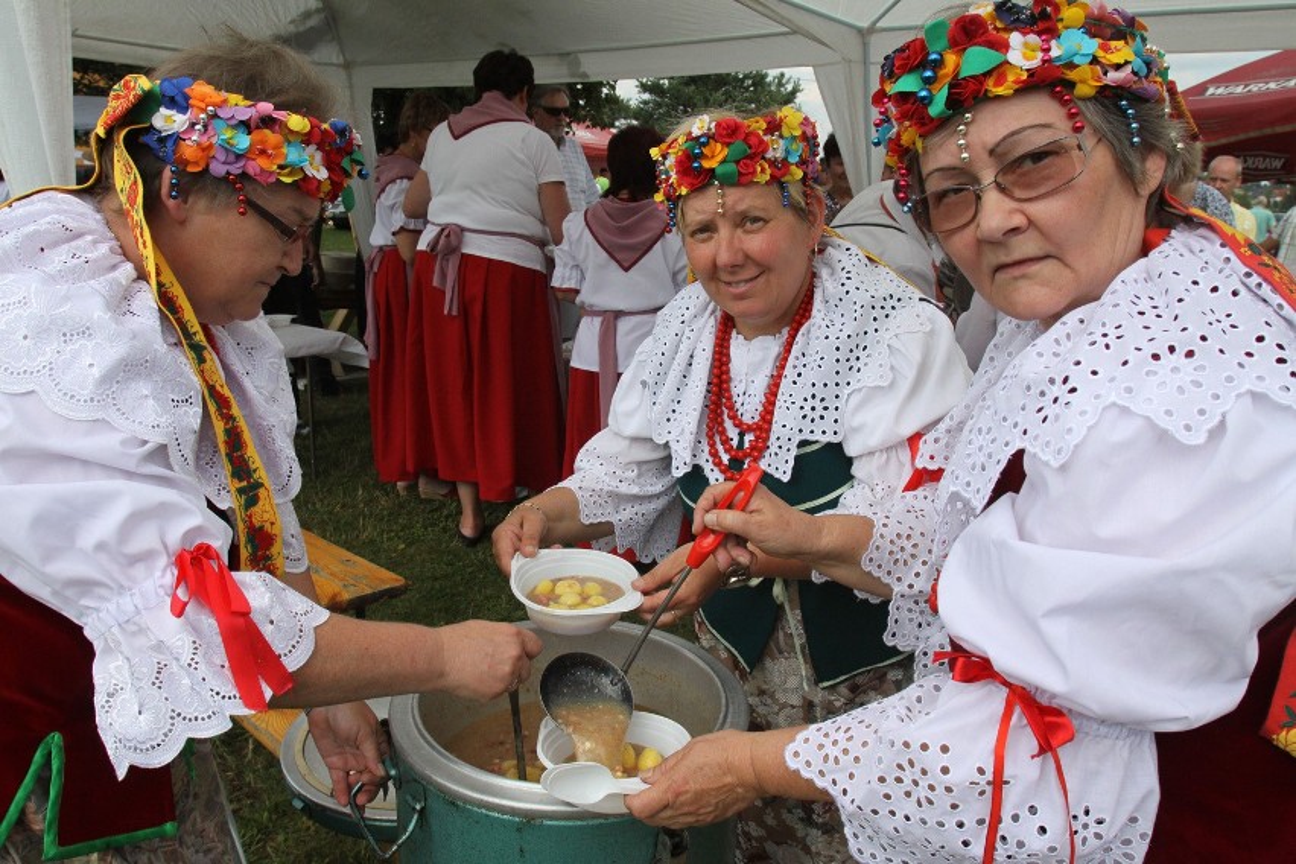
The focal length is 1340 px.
In the real world, the longest dimension of the colorful flower wreath at (248, 139) is about 19.4 centimeters.
The longest measurement of the white lace cuff at (183, 667) is around 17.6 centimeters.
Comparing the colorful flower wreath at (248, 139) with the red coral bead necklace, the object at greater depth is the red coral bead necklace.
